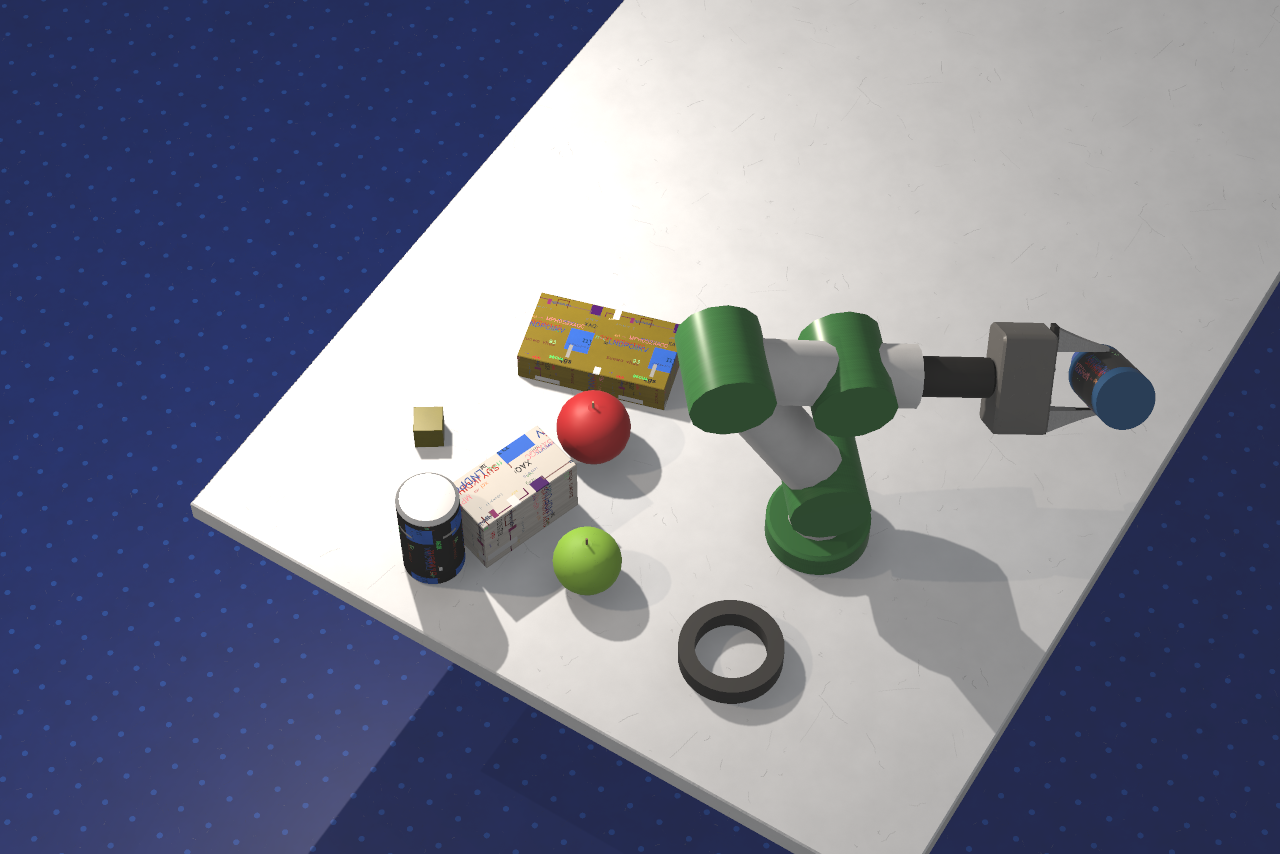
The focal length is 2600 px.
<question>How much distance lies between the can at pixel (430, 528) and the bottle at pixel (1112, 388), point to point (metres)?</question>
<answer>around 0.70 m</answer>
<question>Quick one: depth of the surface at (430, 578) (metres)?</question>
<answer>around 2.73 m</answer>
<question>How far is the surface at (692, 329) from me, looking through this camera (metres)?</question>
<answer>around 2.50 m</answer>
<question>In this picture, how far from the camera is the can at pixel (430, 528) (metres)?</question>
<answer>around 2.65 m</answer>
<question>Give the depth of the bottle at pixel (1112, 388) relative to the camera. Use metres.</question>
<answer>around 2.55 m</answer>
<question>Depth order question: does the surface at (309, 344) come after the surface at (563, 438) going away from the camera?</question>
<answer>yes</answer>
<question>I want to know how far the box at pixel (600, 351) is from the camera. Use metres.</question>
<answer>around 2.87 m</answer>
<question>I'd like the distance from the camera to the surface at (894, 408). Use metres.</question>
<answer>around 2.55 m</answer>
